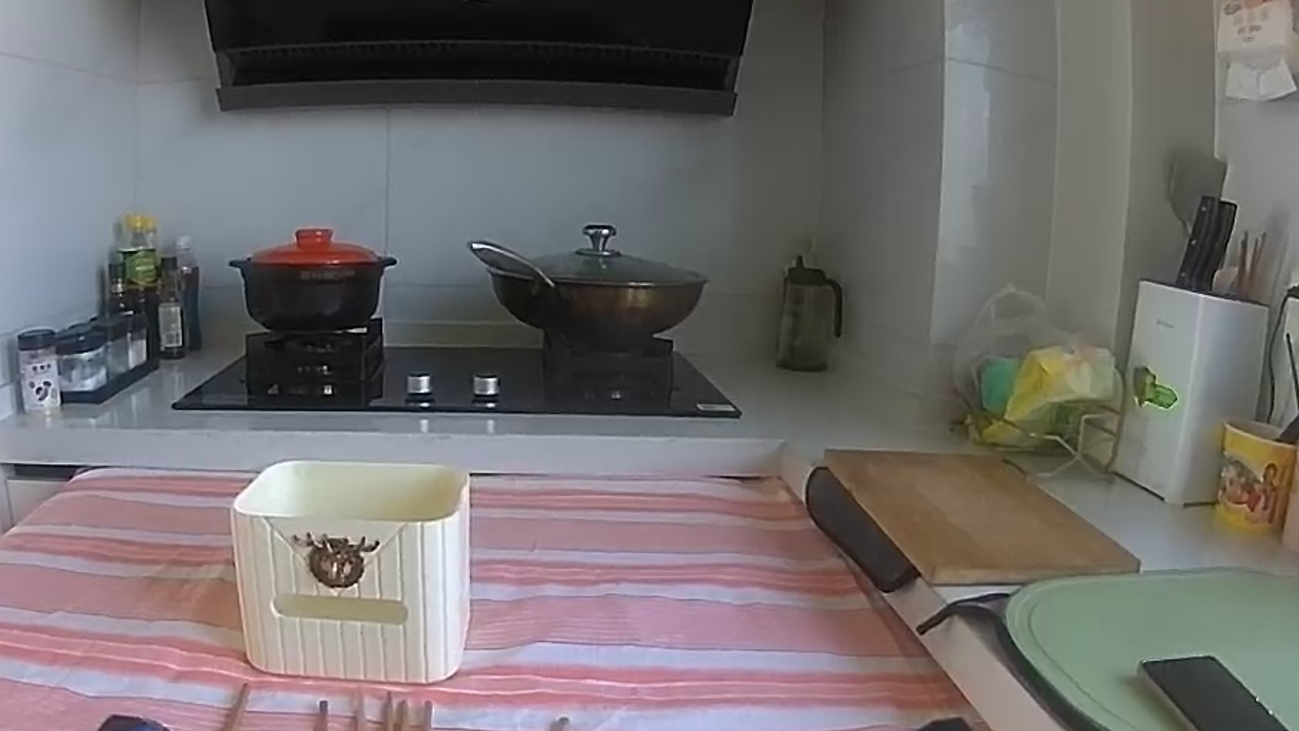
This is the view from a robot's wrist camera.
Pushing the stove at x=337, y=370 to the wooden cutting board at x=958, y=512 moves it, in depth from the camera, closer
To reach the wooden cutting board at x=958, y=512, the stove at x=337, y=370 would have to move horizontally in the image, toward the right.
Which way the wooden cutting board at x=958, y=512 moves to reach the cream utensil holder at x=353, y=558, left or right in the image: left.
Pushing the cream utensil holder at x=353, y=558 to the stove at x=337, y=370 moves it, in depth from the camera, farther
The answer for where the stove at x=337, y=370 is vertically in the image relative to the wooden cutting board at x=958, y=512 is up.
